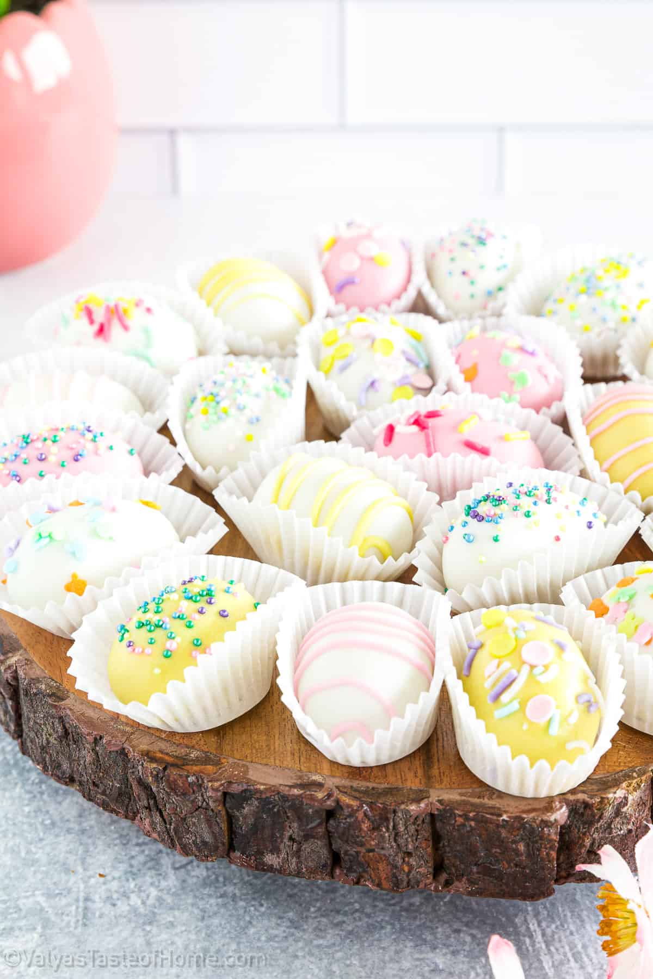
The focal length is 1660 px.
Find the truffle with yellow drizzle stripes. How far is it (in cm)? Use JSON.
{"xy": [340, 503], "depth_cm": 41.9}
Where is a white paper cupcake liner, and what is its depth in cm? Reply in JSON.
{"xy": [474, 464], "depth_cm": 43.8}
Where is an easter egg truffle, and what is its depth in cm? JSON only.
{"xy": [456, 437], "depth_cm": 44.2}
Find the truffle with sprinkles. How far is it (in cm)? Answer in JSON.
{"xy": [531, 686], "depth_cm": 36.4}
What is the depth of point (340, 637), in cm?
37.7
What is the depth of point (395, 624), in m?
0.380
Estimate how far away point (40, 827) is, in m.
0.413
